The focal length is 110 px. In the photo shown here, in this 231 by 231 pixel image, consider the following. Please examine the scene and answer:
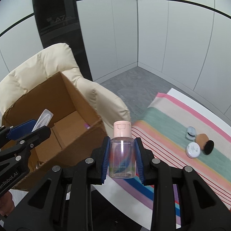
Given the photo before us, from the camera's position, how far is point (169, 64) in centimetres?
107.1

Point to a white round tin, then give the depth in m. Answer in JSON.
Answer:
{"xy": [193, 150], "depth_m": 0.281}

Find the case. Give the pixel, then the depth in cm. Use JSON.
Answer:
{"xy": [43, 118], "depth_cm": 13.4}

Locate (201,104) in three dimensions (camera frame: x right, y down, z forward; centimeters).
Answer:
(98.9, -12.0, 96.9)

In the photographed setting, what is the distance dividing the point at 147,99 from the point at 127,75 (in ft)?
1.61

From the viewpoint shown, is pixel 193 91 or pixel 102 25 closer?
pixel 102 25

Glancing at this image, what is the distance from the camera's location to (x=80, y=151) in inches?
8.80

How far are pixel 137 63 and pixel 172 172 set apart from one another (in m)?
1.67

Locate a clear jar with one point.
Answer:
(191, 132)

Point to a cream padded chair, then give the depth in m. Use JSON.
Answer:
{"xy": [49, 65], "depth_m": 0.452}

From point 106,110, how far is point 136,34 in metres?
1.28

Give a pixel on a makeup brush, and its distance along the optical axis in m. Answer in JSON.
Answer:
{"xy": [204, 142], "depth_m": 0.287}

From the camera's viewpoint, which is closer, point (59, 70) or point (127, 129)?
point (127, 129)

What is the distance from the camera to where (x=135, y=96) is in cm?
113.2

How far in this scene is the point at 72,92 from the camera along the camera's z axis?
353 mm

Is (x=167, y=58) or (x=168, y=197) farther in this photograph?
(x=167, y=58)

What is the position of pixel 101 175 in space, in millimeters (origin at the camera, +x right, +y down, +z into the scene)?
(-11, 42, 67)

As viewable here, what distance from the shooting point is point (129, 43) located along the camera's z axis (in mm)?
1169

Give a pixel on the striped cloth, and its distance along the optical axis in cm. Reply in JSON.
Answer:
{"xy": [173, 124], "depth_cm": 36.8}

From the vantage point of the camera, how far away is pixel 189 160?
0.28 m

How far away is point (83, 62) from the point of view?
1003mm

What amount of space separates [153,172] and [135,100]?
1.06 metres

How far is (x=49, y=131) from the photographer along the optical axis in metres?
0.13
